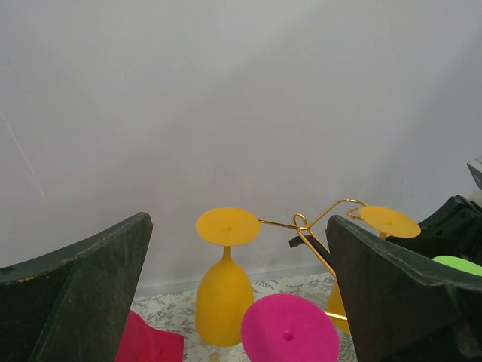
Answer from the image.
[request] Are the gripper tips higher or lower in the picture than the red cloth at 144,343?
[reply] higher
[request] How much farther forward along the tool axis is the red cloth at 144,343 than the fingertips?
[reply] 2.0 centimeters
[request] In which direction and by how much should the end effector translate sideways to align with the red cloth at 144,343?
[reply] left 15.0 centimeters
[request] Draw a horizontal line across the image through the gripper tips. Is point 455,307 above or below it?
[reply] below
